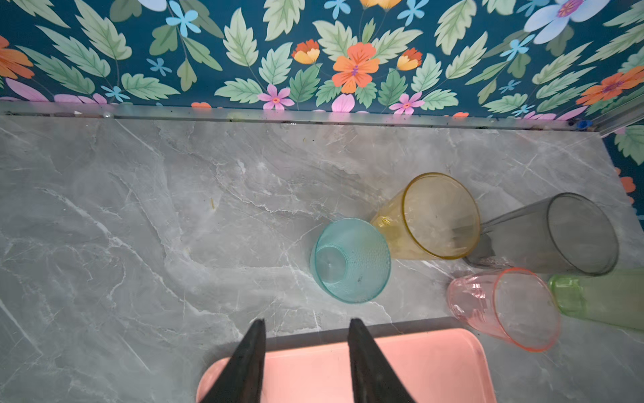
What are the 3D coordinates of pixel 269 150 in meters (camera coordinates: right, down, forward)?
(-0.070, -0.081, 0.374)

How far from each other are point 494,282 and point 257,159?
0.354 meters

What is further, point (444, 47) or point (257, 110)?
point (257, 110)

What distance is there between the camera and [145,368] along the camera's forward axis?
0.272 m

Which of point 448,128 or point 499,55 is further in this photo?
point 448,128

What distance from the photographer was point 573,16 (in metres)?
0.297

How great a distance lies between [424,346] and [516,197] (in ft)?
1.010

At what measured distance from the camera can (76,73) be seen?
323 mm

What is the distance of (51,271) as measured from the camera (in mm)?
288

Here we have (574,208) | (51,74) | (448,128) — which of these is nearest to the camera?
(574,208)

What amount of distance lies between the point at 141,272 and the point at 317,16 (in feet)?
1.258

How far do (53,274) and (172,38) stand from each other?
32.2 centimetres

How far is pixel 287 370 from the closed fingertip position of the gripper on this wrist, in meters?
0.246

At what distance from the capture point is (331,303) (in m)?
0.319

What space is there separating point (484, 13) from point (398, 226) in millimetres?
285

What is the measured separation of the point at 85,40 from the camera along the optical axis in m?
0.284

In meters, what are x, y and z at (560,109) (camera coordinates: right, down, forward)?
(0.521, -0.182, 0.471)

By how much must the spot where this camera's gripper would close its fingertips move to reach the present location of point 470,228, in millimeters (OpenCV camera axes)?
(160, -26, 131)

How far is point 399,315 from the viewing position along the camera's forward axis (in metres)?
0.327

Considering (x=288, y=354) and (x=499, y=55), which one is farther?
(x=499, y=55)

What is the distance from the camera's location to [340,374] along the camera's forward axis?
29.4cm

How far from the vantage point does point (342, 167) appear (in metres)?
0.383

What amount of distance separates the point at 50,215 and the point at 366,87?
0.499 m

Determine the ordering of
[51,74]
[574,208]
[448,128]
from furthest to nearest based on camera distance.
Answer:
[448,128], [51,74], [574,208]

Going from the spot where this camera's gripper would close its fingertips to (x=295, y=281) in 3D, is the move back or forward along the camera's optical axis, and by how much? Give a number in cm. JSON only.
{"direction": "forward", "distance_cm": 22.7}

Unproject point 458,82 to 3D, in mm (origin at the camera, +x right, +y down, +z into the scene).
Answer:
(252, -193, 386)

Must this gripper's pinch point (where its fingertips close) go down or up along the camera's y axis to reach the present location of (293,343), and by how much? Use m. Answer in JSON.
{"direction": "down", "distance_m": 0.124}
